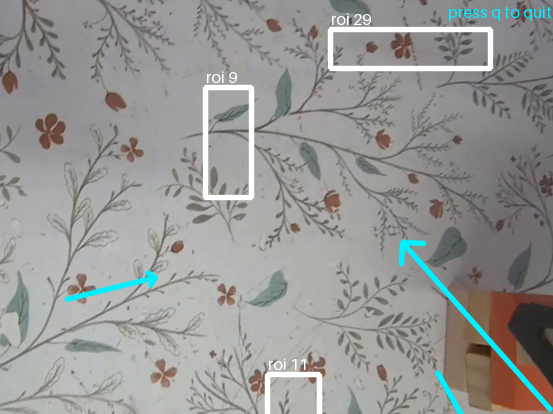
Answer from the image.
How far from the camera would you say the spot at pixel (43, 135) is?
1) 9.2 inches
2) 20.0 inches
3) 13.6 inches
1

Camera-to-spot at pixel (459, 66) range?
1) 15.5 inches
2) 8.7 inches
1

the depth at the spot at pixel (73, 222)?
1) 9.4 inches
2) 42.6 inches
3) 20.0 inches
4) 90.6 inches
1

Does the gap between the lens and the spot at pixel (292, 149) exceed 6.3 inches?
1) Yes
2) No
1

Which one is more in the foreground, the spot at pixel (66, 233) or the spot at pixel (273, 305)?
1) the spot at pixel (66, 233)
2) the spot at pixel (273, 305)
1

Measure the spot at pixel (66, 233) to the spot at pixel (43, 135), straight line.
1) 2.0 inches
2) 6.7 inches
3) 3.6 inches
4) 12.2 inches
1

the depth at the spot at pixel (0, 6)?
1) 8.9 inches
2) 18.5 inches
1

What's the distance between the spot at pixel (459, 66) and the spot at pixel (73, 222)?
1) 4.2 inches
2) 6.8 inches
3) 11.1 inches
3

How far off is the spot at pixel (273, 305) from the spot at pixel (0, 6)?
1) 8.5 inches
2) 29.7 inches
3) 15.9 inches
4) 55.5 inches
1

